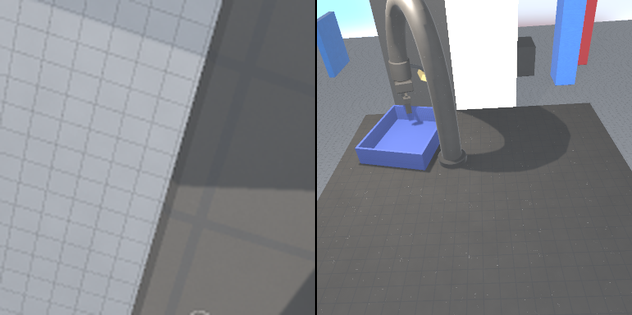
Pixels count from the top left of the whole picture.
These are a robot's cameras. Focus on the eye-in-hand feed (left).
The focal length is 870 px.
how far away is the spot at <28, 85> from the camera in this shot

46 in

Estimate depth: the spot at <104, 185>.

48 in

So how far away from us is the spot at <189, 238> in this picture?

7 in

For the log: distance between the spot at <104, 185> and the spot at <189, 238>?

41 in

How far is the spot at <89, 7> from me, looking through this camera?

43 in

